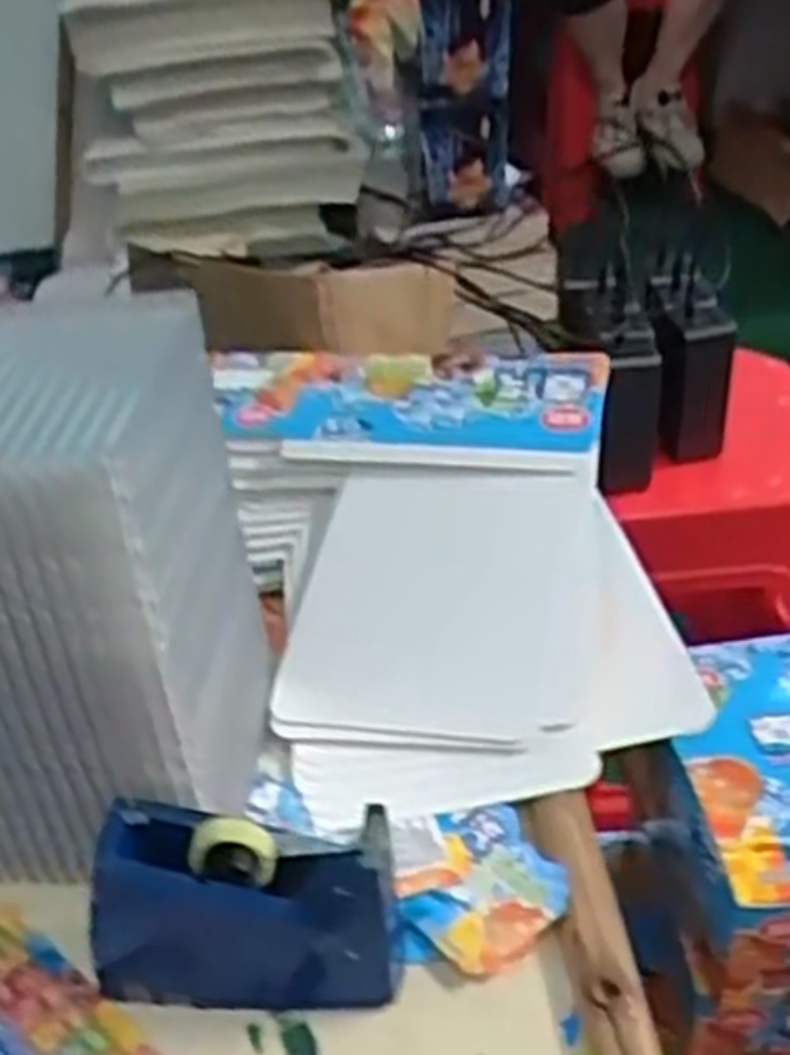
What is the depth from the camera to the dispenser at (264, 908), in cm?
57.7
